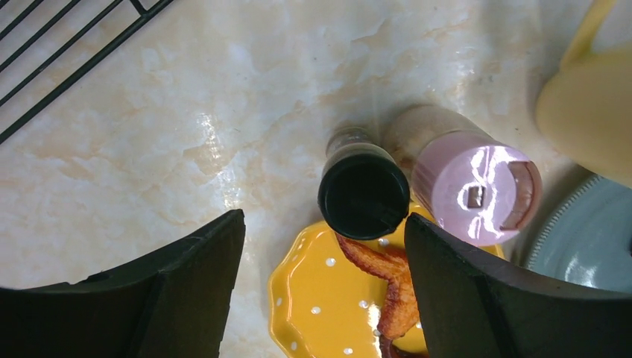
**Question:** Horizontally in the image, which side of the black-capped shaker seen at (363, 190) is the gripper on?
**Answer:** left

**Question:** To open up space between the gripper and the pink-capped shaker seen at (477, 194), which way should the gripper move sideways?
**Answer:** left

